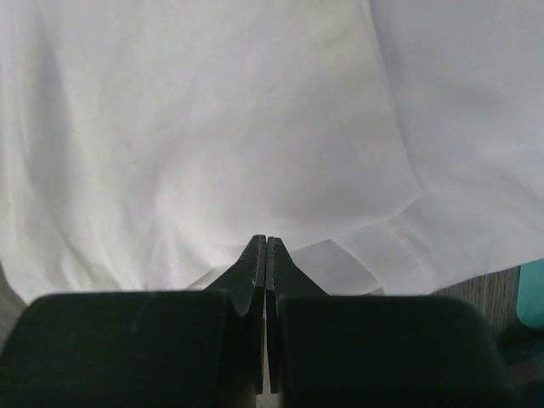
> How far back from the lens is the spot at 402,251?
About 7.1 in from the camera.
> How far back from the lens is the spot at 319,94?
About 5.6 in from the camera.
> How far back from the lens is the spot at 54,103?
About 5.7 in from the camera.
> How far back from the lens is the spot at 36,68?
About 5.3 in from the camera.
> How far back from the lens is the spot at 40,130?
About 5.9 in from the camera.
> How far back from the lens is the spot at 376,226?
About 6.9 in from the camera.
